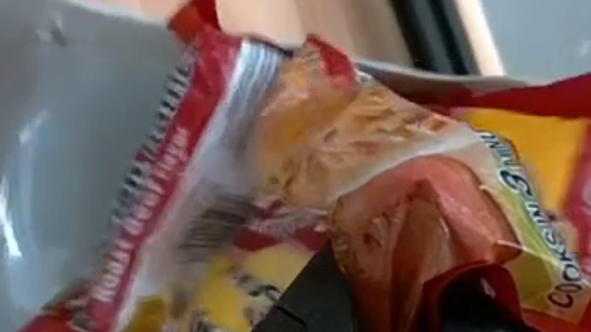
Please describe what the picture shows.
The picture shows a blurry close-up of colourful printed food packaging, including a section labelled as roast beef flavor, against a pale grey container, with dark gripper parts at the bottom edge.

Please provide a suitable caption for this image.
Brightly coloured food packaging is seen up close beside a dark gripper.

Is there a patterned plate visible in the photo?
No, there is no patterned plate visible in the photo.

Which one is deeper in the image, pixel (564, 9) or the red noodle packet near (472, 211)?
Pixel (564, 9).

